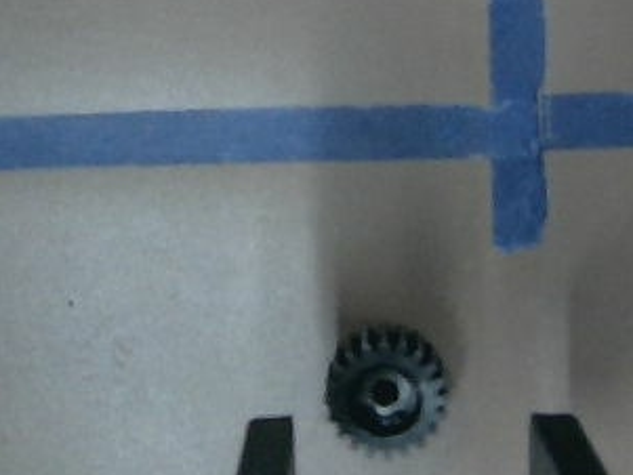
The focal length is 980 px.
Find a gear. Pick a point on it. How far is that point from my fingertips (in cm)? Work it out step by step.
Where the fingertips would meet: at (410, 474), depth ≈ 16.0 cm
Gear: at (388, 375), depth ≈ 17.5 cm
Ahead = object depth - fingertip depth = 17.5 - 16.0 = 1.5 cm
Right of the fingertips ≈ -0.3 cm
Down from the fingertips ≈ -1.2 cm
Distance = √(ahead² + right² + down²) = √(1.5² + (-0.3)² + (-1.2)²) = 1.9 cm
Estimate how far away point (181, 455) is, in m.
0.185
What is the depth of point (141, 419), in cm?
18.5
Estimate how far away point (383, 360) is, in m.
0.175
